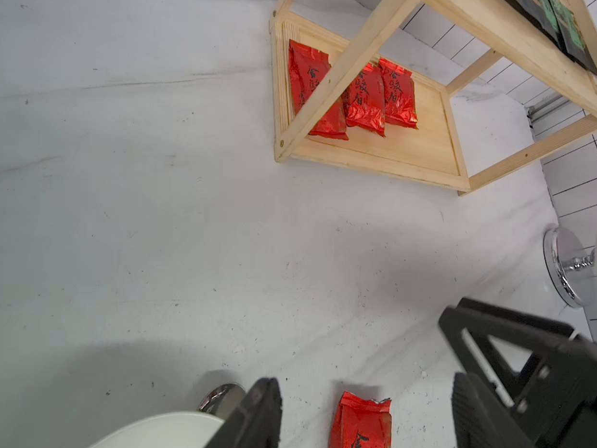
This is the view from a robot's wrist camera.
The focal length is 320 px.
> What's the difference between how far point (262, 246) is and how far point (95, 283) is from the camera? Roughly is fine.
59 millimeters
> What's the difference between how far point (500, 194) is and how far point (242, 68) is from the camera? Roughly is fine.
182 millimeters
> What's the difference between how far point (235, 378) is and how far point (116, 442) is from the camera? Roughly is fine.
69 millimeters
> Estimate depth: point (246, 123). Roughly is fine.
340 millimeters
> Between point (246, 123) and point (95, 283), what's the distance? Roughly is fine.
180 millimeters
